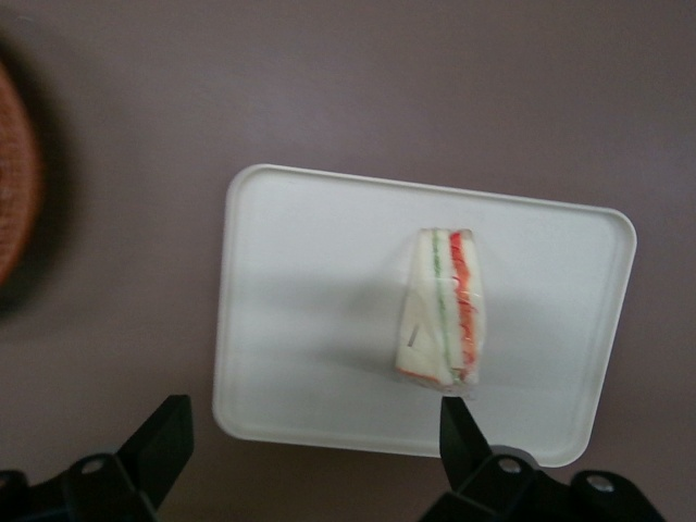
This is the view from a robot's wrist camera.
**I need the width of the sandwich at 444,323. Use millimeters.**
Approx. 75 millimeters

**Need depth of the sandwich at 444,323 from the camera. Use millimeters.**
Approx. 390 millimeters

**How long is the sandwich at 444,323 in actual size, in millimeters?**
Approx. 151 millimeters

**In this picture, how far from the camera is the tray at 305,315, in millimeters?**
Approx. 402 millimeters

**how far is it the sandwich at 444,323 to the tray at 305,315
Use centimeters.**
Approx. 13.1 centimeters

